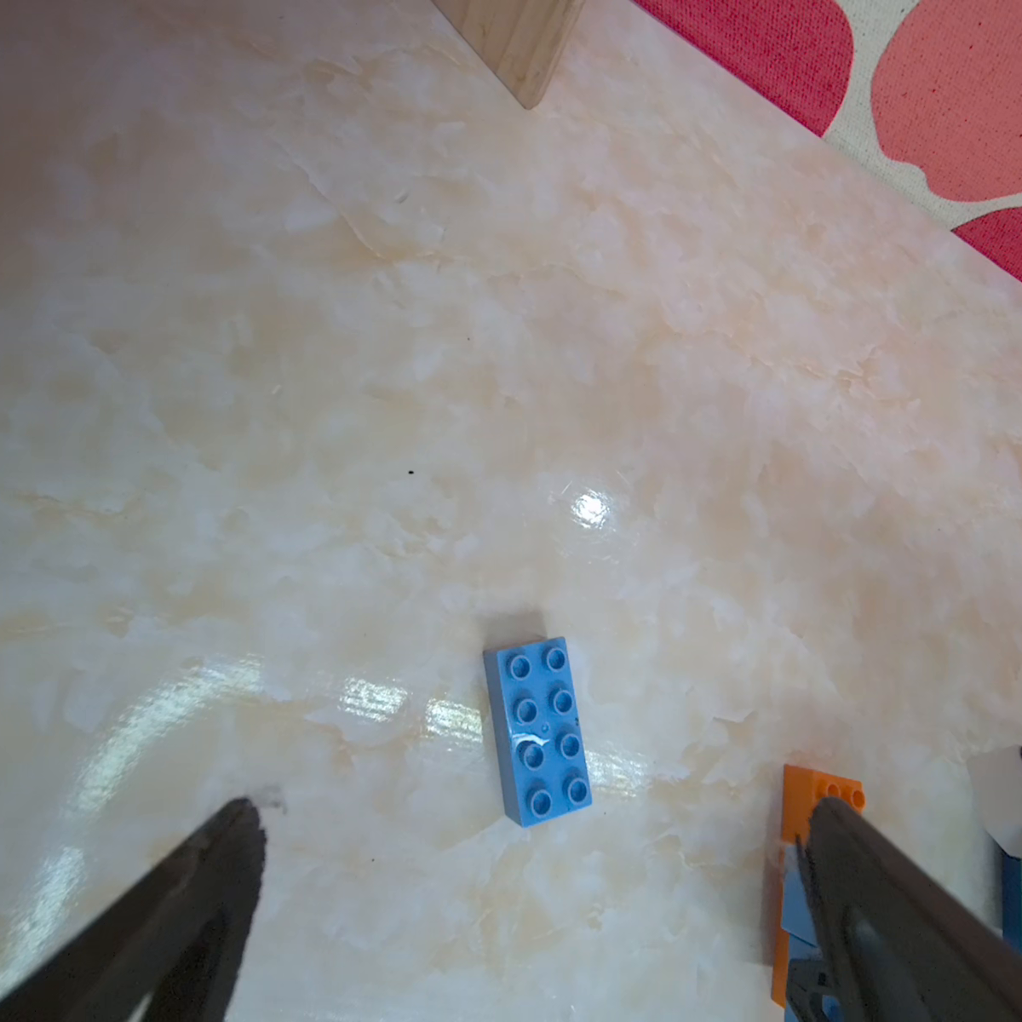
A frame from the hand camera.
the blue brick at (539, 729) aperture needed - 3 centimetres
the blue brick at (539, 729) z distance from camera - 23 centimetres
